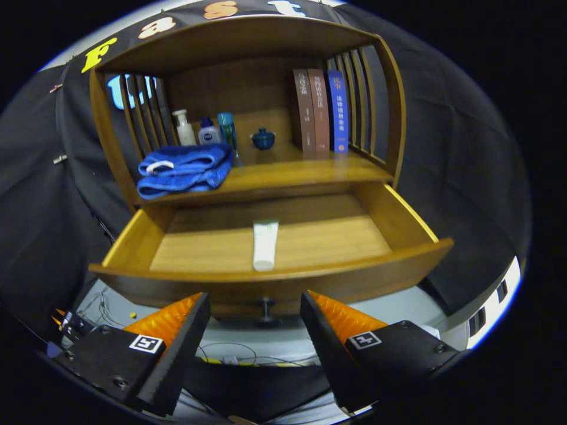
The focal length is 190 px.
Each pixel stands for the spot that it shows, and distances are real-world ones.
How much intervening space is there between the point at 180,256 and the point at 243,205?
21.3 centimetres

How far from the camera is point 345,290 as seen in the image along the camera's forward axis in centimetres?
20.8

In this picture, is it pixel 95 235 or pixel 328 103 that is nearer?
pixel 328 103

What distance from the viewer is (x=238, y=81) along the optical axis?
45.5 cm

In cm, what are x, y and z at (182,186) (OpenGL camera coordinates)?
(-17.9, 5.5, -31.0)

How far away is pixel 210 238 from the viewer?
386 millimetres

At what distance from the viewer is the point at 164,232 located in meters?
0.391

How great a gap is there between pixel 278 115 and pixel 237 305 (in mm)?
601

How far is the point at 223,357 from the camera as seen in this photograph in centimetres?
32.2

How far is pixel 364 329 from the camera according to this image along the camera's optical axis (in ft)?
0.257

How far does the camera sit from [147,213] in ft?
1.066

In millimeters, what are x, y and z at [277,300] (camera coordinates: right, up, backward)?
(-4, -117, -205)

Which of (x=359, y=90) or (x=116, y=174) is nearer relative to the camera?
(x=116, y=174)

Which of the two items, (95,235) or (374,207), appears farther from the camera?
(95,235)

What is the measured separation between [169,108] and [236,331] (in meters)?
0.776

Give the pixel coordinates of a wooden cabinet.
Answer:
[250,41]

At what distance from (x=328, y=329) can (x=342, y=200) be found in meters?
0.438

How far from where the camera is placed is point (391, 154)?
32.3 centimetres
